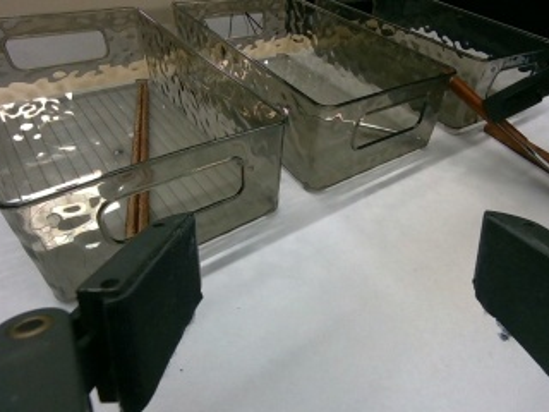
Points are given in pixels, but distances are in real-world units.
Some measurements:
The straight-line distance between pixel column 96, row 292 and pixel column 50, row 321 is 0.008 m.
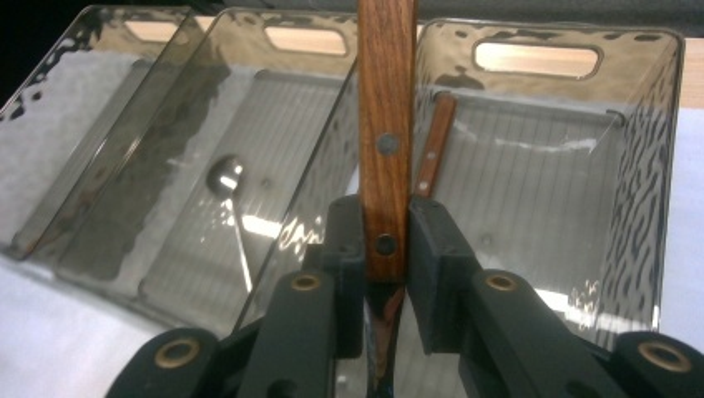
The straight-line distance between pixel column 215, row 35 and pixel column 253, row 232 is 0.188 m.
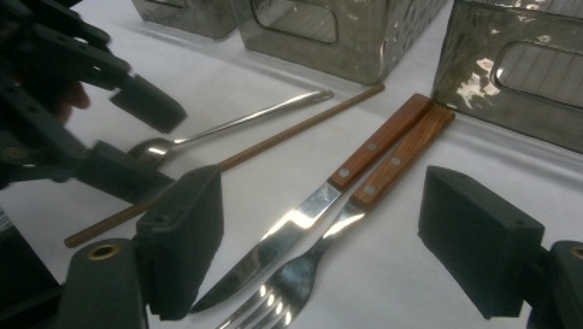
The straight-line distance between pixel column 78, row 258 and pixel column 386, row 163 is 0.163 m.
